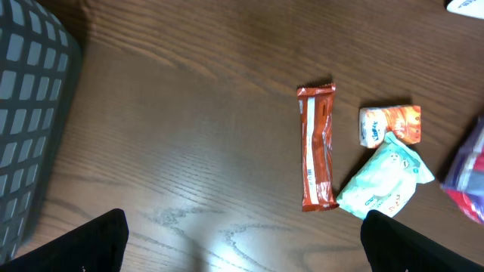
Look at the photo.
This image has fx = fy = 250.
Is the brown-orange snack bar at (316,97) beyond where the jaws end up after a 100 millimetres advance along their pointing direction?
(a) No
(b) Yes
Answer:
b
Is the pale green packet beyond where the jaws end up after a 120 millimetres advance along their pointing direction?
(a) Yes
(b) No
Answer:
a
Sideways move to line up with the pale green packet, please.
(a) 181 millimetres right
(b) 181 millimetres left
Answer:
a
